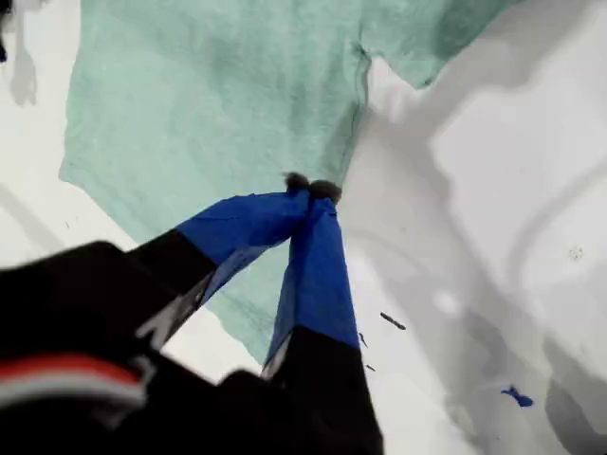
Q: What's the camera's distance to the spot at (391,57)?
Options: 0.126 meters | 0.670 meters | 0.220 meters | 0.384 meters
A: 0.220 meters
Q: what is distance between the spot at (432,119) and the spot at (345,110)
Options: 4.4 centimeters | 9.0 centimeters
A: 4.4 centimeters
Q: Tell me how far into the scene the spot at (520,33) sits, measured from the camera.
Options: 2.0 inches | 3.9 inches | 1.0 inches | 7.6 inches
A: 7.6 inches
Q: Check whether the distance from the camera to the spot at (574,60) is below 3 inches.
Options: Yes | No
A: No
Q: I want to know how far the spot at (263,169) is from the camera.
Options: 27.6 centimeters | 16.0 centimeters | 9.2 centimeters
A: 27.6 centimeters
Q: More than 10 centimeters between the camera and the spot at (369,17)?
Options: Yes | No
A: Yes
